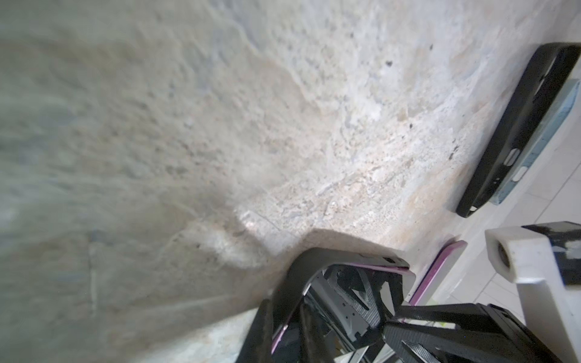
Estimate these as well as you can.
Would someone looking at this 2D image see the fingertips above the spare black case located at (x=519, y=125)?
No.
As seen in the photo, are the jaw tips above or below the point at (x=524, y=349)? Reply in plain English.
The jaw tips appear above the point at (x=524, y=349) in the photo.
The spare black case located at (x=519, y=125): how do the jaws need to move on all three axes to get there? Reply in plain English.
It needs 22.4 cm right, 5.6 cm up and 13.1 cm forward.
